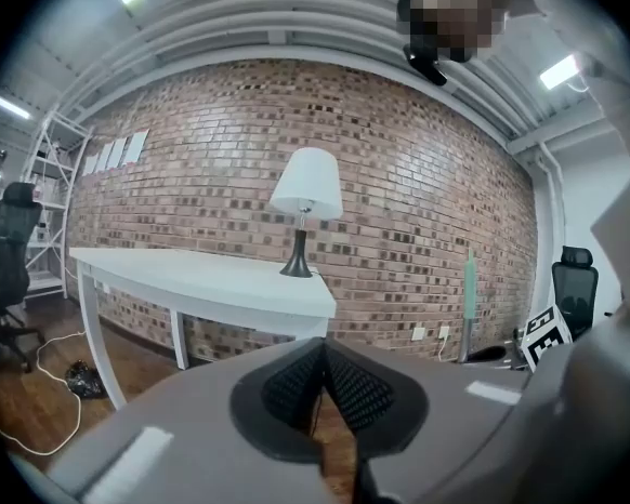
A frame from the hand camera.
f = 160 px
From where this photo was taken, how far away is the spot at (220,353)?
~31.7 inches.
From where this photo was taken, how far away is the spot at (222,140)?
~32.2 inches.
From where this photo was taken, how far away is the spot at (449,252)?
~36.5 inches.
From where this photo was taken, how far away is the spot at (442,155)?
~36.8 inches.
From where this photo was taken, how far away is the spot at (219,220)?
~32.3 inches.
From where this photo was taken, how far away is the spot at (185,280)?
~9.1 inches.
